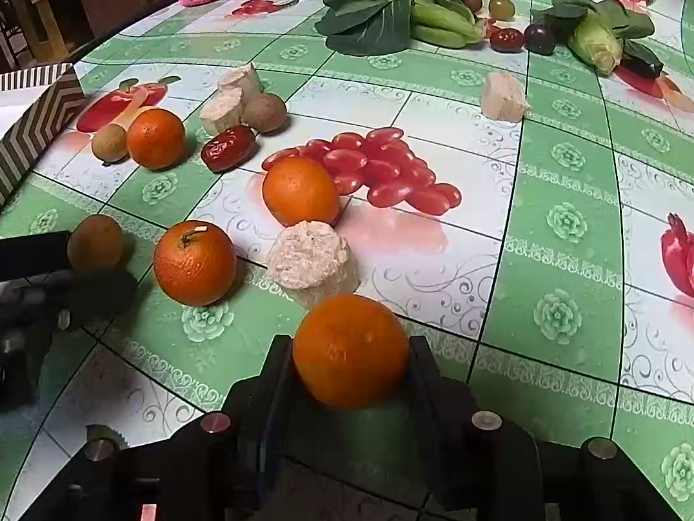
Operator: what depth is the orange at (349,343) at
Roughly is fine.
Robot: About 10 centimetres
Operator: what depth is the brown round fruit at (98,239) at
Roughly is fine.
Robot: About 15 centimetres
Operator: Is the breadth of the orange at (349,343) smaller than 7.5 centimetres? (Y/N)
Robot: Y
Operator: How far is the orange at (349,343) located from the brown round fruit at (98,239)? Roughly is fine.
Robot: About 12 centimetres
